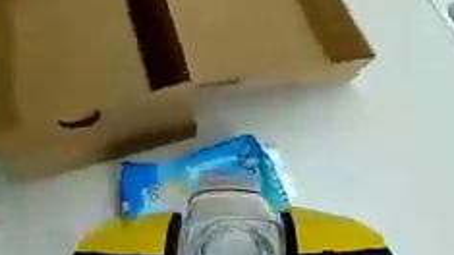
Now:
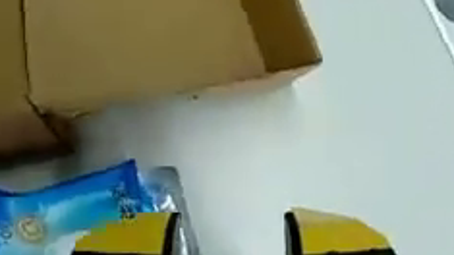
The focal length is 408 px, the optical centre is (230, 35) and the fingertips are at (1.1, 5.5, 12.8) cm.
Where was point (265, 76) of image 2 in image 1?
[331, 67]
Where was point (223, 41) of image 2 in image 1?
[297, 41]
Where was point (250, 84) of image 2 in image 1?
[319, 75]
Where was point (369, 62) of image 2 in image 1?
[403, 63]
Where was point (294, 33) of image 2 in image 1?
[350, 36]
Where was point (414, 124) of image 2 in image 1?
[444, 104]
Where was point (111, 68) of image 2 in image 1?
[230, 60]
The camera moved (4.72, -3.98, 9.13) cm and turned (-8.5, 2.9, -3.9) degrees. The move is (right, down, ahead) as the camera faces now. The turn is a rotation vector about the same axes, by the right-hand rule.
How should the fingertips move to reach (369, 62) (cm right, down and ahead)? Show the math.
Same point in image 1: (403, 63)
Lens distortion: large, but it has little effect on this depth
Without the rotation = (403, 63) rotated by (8.5, -2.9, 3.9) degrees = (379, 13)
Parallax in y = 13 - 62 = -49 px
Pixels from centre = 13 - 35 = -22 px
Depth = (focal length * move down - pixels from centre * move ahead) / parallax = (408 * (-3.98) - (-22) * 9.13) / (-49) = (-1623.84 - (-200.86)) / (-49) = -1422.98 / (-49) = 29.0 cm
Right of the camera ≈ 10.3 cm
Down from the camera ≈ 2.0 cm
Offset = (right, down, depth) - fingertips = (10.3, 2.0, 29.0) - (1.1, 5.5, 12.8) = (9.2, -3.5, 16.2) cm
Is that point where the fingertips would close? no
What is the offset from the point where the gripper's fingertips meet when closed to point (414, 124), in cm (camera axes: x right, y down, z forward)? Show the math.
Same point in image 1: (444, 104)
Lens distortion: large, but it has little effect on this depth
Without the rotation = (444, 104) rotated by (8.5, -2.9, 3.9) degrees = (412, 55)
Parallax in y = 55 - 124 = -69 px
Pixels from centre = 55 - 35 = 20 px
Depth = (focal length * move down - pixels from centre * move ahead) / parallax = (408 * (-3.98) - 20 * 9.13) / (-69) = (-1623.84 - 182.6) / (-69) = -1806.44 / (-69) = 26.2 cm
Right of the camera ≈ 12.9 cm
Down from the camera ≈ 6.2 cm
Offset = (right, down, depth) - fingertips = (12.9, 6.2, 26.2) - (1.1, 5.5, 12.8) = (11.8, 0.7, 13.4) cm
Is that point where the fingertips would close? no
